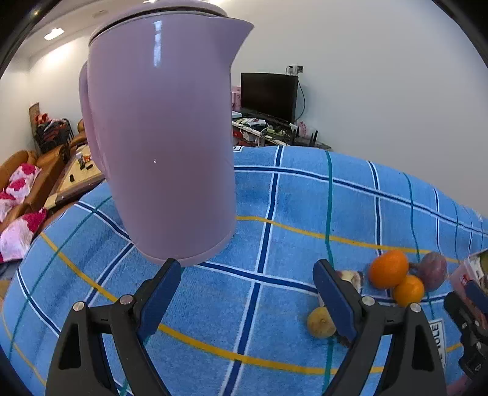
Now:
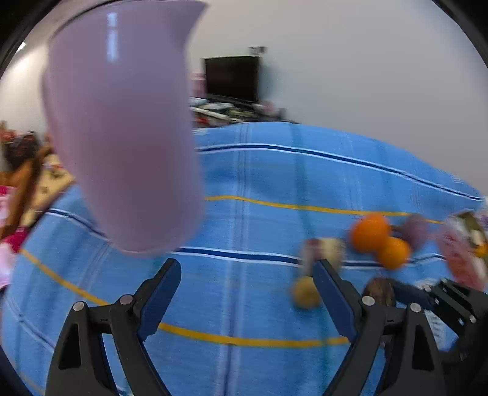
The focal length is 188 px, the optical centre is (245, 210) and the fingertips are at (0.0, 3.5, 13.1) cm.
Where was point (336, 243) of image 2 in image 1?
[356, 277]
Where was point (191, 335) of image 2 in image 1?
[202, 347]
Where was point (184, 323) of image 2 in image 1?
[196, 335]
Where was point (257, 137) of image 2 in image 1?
[292, 162]
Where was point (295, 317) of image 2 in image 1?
[306, 344]
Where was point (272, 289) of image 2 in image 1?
[287, 314]
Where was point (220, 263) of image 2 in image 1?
[240, 282]
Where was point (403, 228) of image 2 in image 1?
[421, 266]
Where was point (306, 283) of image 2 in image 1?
[320, 313]
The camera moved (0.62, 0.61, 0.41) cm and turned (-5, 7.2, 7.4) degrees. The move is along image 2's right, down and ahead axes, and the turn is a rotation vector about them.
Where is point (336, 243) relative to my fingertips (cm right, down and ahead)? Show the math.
Same point in image 1: (356, 277)
Lens distortion: too large to triangulate
Estimated depth ≈ 14.3 cm
Right of the camera ≈ 7.6 cm
Down from the camera ≈ 2.8 cm
Offset = (right, down, depth) − fingertips = (7.6, 2.8, 14.3) − (0.0, 3.5, 13.1) = (7.6, -0.7, 1.2) cm
Between the fingers? no
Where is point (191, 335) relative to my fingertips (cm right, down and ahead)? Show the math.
Same point in image 1: (202, 347)
Lens distortion: too large to triangulate
Estimated depth ≈ 11.7 cm
Right of the camera ≈ -4.2 cm
Down from the camera ≈ 9.7 cm
Offset = (right, down, depth) − fingertips = (-4.2, 9.7, 11.7) − (0.0, 3.5, 13.1) = (-4.2, 6.2, -1.4) cm
Between the fingers? no
